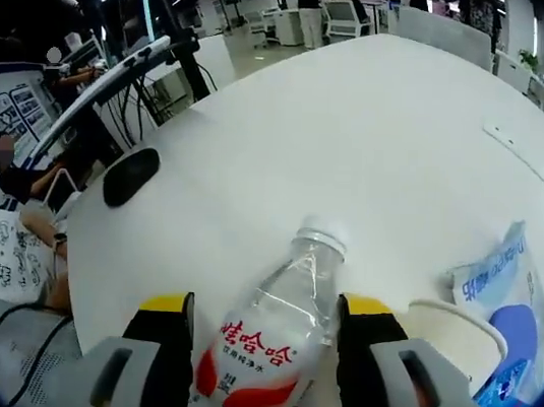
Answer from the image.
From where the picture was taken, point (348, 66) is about 14.0 inches away.
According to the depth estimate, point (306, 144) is 8.8 inches from the camera.
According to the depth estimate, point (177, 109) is 87.8 inches from the camera.
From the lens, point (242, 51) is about 141.4 inches away.
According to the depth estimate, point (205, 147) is 10.3 inches from the camera.
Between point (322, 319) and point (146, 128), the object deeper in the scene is point (146, 128).
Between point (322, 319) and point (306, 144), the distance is 7.2 inches.
